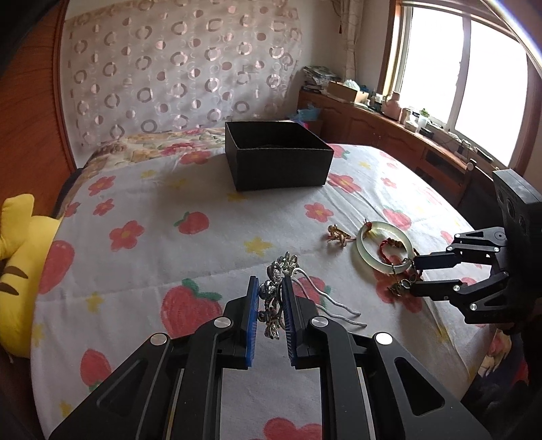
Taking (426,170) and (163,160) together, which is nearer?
(163,160)

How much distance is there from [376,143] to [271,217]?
5.014 feet

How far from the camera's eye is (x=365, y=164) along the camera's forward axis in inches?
14.90

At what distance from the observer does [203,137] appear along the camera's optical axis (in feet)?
3.647

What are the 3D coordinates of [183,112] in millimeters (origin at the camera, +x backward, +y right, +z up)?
(-1621, -823, 1119)

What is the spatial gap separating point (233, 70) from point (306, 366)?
85.50 inches

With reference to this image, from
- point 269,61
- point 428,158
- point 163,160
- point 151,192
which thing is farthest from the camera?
point 269,61

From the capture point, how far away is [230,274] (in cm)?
17.0

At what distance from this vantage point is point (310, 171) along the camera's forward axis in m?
0.263

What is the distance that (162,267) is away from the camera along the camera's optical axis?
0.543ft

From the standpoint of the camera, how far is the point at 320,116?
1772mm

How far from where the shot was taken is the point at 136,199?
9.03 inches

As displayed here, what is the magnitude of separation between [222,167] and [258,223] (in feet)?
0.447

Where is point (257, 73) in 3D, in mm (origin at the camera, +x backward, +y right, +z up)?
(-1616, -128, 1540)

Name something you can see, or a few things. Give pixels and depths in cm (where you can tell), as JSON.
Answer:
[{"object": "silver hair comb", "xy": [276, 281], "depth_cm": 12.1}, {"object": "window", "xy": [474, 78]}]

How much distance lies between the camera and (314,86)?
1.770m

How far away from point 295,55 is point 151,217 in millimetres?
2293

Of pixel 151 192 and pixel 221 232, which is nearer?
pixel 221 232
